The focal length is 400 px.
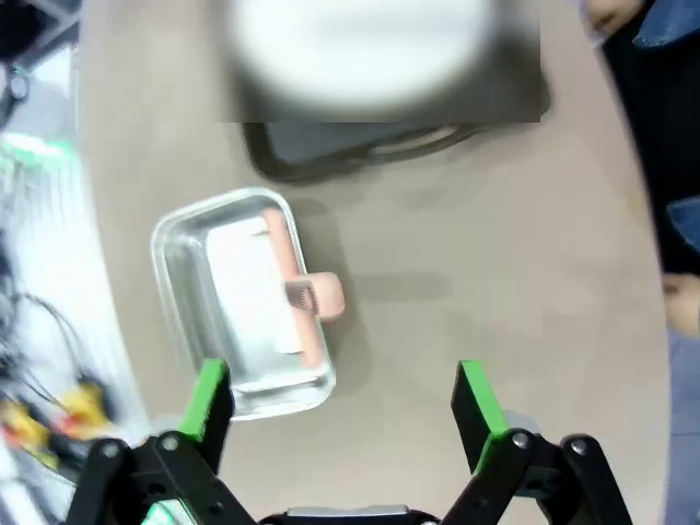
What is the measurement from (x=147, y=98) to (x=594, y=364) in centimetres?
55.3

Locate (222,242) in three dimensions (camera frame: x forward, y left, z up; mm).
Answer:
(370, 125, 26)

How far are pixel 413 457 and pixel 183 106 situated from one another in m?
0.433

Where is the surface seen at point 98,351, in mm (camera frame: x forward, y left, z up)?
(554, 419, -138)

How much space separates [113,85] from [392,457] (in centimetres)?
51.8

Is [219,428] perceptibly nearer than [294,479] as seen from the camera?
Yes

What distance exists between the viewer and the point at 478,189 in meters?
0.347

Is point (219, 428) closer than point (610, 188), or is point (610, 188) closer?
point (219, 428)

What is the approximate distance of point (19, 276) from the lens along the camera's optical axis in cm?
56.7

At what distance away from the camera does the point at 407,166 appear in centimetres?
35.2

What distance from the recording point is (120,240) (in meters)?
0.382

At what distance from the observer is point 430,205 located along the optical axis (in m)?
0.352

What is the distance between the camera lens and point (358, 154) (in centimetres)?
35.2

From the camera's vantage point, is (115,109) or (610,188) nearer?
(610,188)

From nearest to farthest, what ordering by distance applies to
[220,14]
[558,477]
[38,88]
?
[558,477], [220,14], [38,88]

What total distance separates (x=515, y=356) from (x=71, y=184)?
0.696 meters

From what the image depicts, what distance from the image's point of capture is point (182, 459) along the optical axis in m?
0.088

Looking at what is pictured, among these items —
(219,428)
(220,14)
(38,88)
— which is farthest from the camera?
(38,88)

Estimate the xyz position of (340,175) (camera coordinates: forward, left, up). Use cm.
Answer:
(35.8, 1.0, 8.6)

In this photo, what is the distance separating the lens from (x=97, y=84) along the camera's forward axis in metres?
0.374

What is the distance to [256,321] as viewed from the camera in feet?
1.221

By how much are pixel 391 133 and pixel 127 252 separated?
301 mm

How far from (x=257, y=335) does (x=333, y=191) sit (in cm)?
15.4
